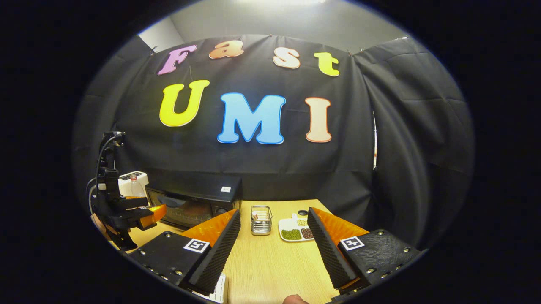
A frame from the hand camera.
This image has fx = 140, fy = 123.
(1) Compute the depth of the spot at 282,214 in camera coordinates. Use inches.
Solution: 21.9 inches
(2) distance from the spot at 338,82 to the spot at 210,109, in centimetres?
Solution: 79.7 centimetres
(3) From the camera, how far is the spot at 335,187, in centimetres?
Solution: 70.2 centimetres
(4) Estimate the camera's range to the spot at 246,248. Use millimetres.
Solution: 319 millimetres
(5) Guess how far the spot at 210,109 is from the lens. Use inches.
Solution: 23.7 inches
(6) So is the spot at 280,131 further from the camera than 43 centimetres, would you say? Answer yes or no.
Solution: Yes
